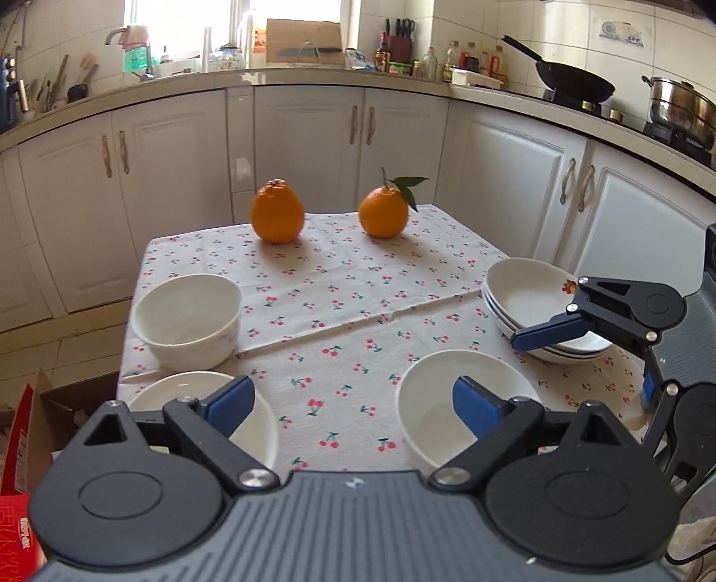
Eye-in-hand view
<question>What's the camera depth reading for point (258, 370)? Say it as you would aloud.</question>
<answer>Two hundred ninety-four millimetres</answer>
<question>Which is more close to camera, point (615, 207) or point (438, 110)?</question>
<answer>Point (615, 207)</answer>
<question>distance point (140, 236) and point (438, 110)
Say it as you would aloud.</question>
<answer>One thousand two hundred ten millimetres</answer>
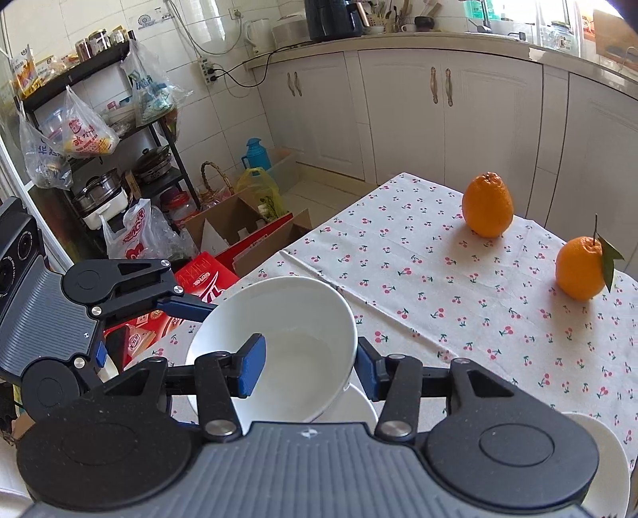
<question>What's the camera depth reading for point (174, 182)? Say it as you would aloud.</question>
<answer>One thousand three hundred seven millimetres</answer>
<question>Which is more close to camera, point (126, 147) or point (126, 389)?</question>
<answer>Point (126, 389)</answer>
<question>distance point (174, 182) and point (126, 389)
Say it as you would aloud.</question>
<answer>One thousand four hundred sixty millimetres</answer>
